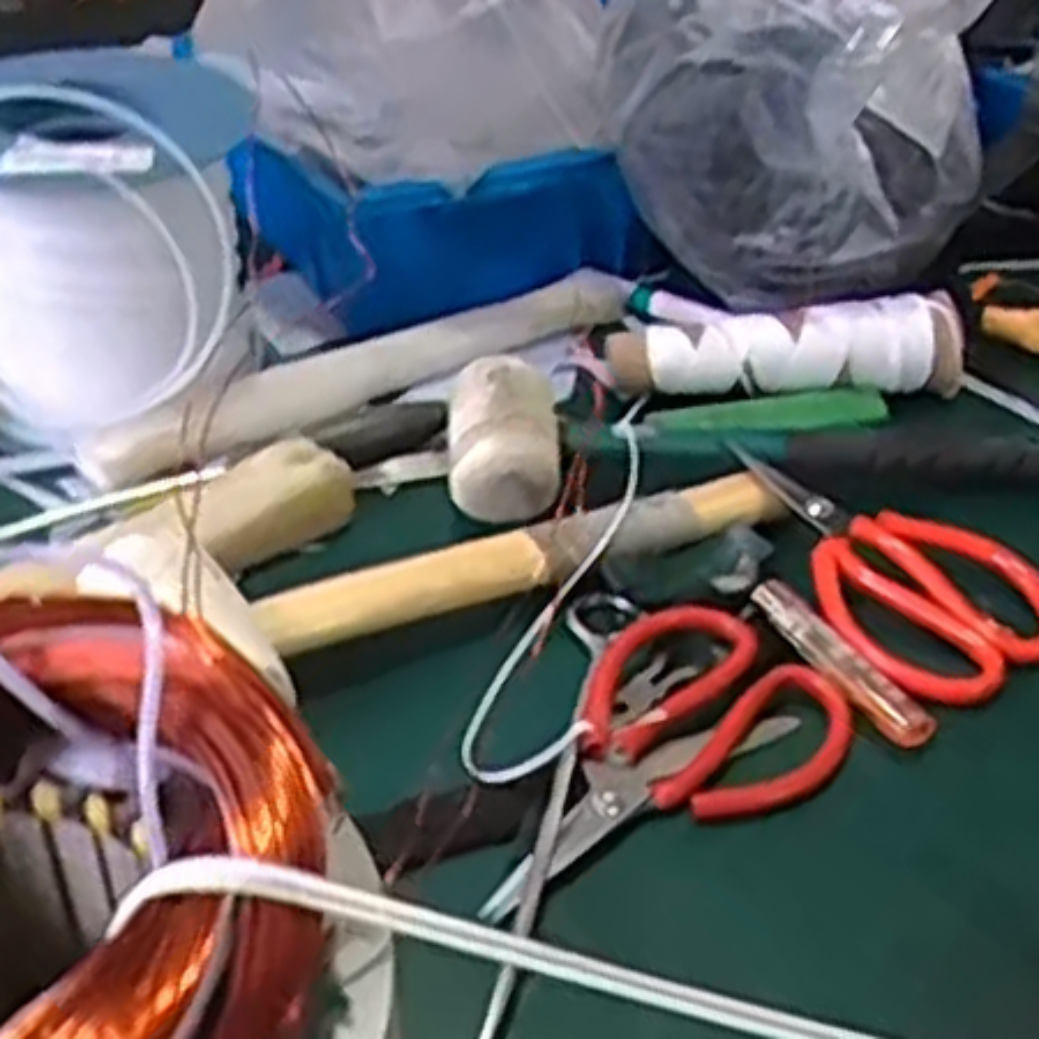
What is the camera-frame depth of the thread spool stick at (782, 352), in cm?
73.3
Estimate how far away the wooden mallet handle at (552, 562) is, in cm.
59.2
